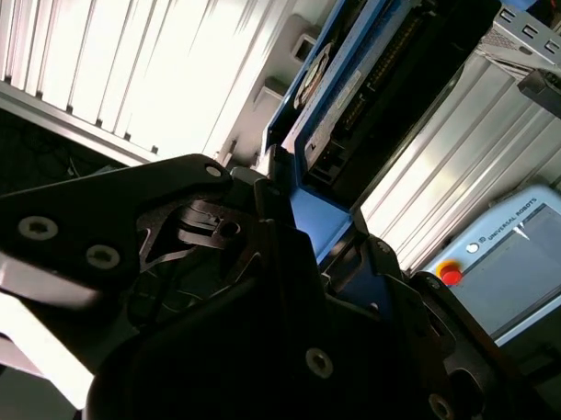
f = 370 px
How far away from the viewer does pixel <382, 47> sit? 119 mm
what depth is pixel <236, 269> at 99 mm
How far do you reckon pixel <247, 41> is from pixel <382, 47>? 348 mm
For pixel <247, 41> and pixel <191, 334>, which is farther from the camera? pixel <247, 41>
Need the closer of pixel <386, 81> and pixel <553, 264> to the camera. pixel <386, 81>
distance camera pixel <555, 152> 488 mm
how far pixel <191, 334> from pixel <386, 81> 98 mm
